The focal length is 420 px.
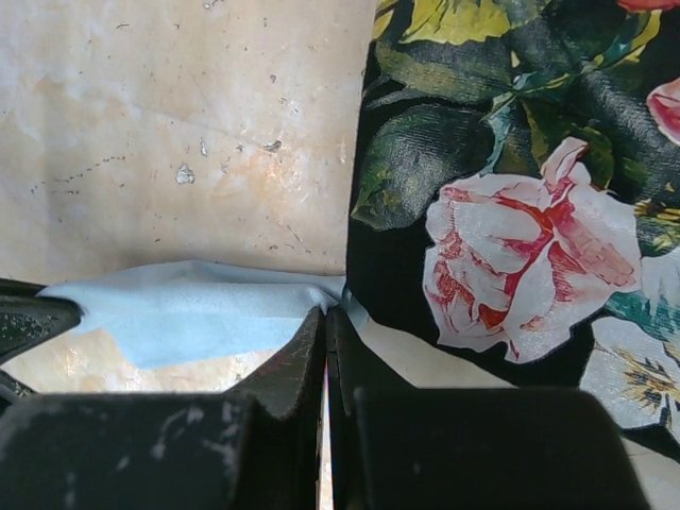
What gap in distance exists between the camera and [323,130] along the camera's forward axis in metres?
0.141

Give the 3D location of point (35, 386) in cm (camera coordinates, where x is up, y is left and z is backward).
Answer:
(-7.7, 18.4, -24.9)

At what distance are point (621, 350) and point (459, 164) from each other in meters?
0.061

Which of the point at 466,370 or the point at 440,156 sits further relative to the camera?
the point at 466,370

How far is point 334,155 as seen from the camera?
0.465 feet

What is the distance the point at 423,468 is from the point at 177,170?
163 millimetres

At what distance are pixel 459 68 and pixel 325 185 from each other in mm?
60

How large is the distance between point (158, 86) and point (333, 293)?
0.347 ft

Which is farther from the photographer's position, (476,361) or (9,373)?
(9,373)

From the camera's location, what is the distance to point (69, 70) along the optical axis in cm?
17.6

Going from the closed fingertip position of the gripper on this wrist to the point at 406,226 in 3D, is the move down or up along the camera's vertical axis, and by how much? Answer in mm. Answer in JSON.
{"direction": "up", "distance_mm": 29}

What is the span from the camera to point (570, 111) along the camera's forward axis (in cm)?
9.3

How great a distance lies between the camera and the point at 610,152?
0.305ft

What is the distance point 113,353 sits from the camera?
21.3 cm

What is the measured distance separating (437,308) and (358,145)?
0.176 feet

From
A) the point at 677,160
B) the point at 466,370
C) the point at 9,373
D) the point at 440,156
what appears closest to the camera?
the point at 677,160

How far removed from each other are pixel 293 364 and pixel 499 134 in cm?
7.4

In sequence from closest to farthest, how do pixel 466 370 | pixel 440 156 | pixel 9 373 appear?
pixel 440 156, pixel 466 370, pixel 9 373

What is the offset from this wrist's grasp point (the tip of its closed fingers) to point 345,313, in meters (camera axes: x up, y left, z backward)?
(0.002, -0.006, 0.014)

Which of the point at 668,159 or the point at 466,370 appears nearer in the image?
the point at 668,159

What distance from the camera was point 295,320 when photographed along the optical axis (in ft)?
0.509

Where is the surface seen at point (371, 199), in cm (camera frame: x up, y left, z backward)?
(1.8, -0.9, -12.6)

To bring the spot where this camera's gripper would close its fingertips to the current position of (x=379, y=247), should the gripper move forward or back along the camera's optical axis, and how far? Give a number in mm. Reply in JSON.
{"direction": "back", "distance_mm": 22}

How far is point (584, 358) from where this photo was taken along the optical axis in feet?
0.344

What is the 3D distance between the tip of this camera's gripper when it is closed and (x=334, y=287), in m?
0.010

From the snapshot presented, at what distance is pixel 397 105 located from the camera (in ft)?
0.373

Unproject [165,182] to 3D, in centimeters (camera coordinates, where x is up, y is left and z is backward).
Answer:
(3.2, 7.2, -17.2)
